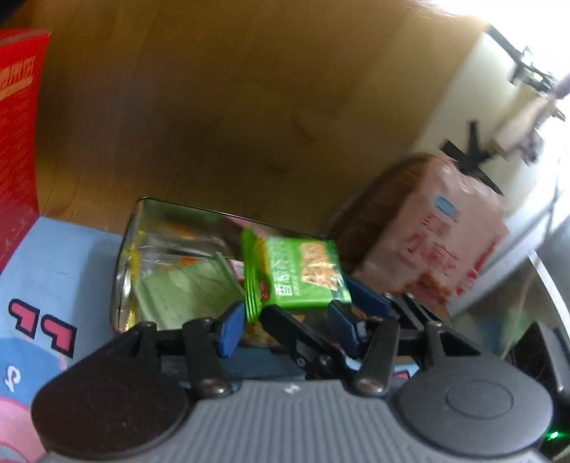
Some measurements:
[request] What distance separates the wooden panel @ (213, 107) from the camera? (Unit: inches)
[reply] 7.6 in
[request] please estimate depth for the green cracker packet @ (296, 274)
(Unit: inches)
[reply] 6.0 in
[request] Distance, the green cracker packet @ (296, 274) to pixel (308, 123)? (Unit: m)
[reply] 0.141 m
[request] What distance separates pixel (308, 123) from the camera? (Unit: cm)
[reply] 21.7 cm
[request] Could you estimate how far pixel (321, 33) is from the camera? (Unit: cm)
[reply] 15.4 cm
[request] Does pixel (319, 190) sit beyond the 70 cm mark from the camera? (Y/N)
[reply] N
